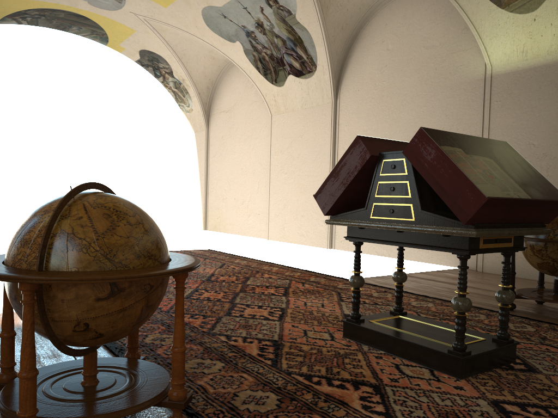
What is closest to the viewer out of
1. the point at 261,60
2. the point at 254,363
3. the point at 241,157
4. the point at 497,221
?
the point at 497,221

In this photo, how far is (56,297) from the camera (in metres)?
2.43

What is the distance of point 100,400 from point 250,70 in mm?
14436

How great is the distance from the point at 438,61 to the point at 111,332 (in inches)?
408

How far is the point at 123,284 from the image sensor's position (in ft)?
8.31

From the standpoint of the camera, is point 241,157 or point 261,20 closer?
point 261,20

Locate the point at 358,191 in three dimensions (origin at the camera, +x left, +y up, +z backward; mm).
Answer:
(-758, 260, -4587)

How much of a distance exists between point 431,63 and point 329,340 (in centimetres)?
857

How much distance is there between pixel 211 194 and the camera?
19908 millimetres

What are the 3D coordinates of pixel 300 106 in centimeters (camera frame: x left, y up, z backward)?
(-66, 345, -1492)

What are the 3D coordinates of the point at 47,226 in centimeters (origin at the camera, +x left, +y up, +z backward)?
(117, -4, -243)

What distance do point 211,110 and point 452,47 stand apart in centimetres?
1137

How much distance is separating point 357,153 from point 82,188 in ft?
8.08

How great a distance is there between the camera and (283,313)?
5703mm

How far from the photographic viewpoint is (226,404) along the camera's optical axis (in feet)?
10.4

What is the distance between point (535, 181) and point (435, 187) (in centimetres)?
101

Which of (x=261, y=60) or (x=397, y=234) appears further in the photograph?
(x=261, y=60)

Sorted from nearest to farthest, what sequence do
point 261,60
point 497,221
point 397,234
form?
1. point 497,221
2. point 397,234
3. point 261,60

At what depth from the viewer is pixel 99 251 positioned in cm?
248

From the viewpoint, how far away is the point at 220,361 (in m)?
3.98

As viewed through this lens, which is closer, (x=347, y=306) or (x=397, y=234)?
(x=397, y=234)

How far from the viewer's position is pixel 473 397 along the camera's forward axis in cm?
338

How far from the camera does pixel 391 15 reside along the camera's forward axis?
39.7 ft
